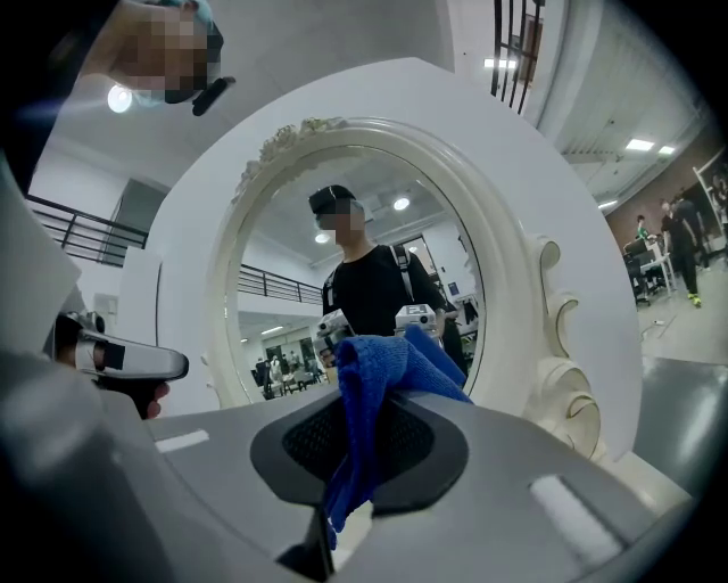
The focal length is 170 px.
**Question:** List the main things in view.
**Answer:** In view are a mirror with an ornate white frame, a blue cloth, grey gripper parts, a person in a black cap who is also reflected in the mirror, black railings, ceiling lights and people in the background.

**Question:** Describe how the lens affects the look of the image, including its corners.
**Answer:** The wide fisheye view bends straight lines, and the corners fade to black.

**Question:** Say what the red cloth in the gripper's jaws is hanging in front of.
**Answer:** The cloth is blue, not red, and it hangs in front of a mirror.

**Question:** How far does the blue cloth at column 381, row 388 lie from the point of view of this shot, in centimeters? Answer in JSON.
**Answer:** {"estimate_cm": 8.1}

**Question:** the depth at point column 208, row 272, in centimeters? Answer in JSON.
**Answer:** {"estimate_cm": 30.6}

